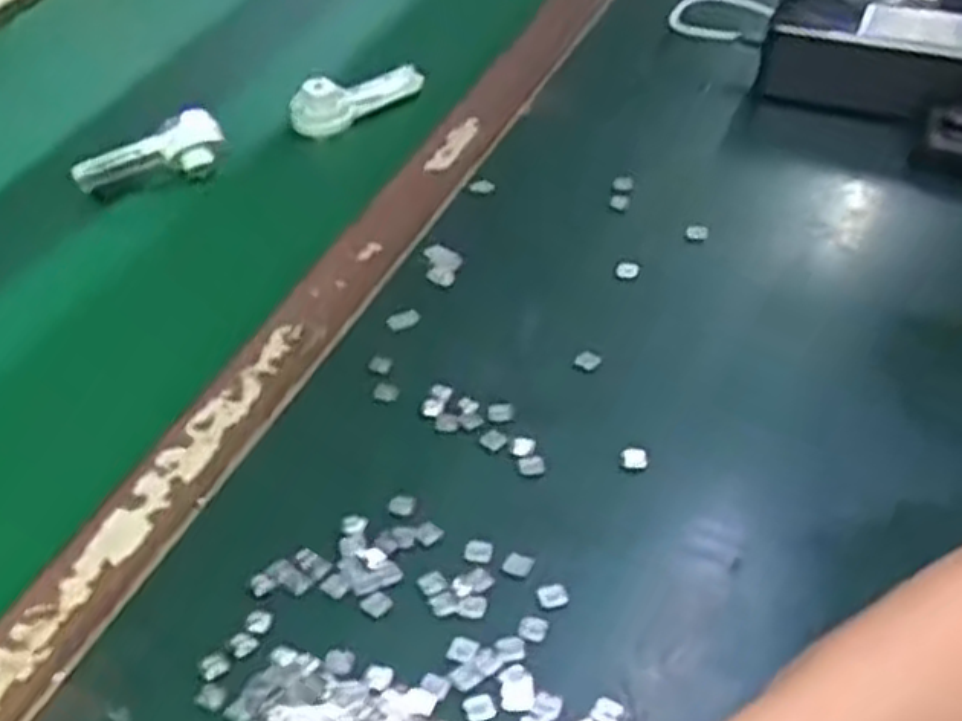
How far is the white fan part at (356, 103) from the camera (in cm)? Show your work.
Endpoints: (288, 107), (422, 89)
True size: about 9.1 cm
Apparent size = sqrt((422 - 288)^2 + (107 - 89)^2) = 135 px
Focal length: about 1080 px
Depth = focal length * true size / apparent size = 1080 * 9.1 / 135 = 72.8 cm
